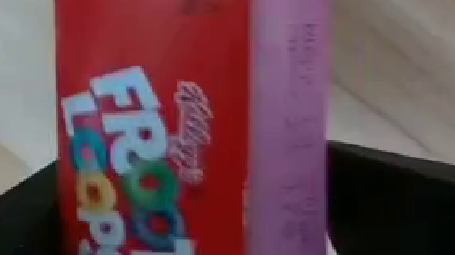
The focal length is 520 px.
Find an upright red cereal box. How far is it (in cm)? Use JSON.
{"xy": [184, 57], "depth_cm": 6.8}
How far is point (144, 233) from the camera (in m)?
0.070
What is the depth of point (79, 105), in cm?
7.1
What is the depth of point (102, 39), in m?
0.069
